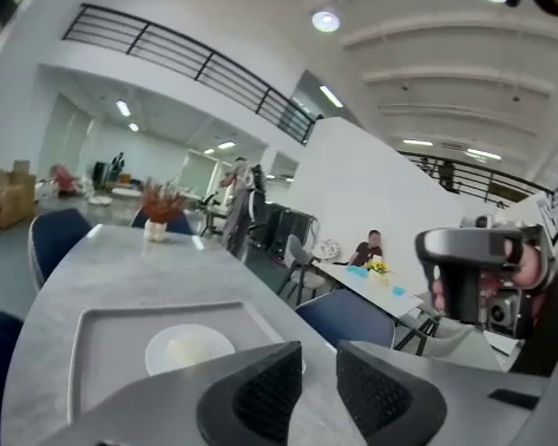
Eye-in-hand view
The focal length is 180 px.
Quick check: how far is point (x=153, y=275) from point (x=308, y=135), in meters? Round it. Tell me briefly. Looks like 5.0 metres.
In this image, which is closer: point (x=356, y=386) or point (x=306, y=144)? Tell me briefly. That would be point (x=356, y=386).
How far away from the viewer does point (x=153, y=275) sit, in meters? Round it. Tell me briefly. The camera is 0.5 metres from point (x=153, y=275).
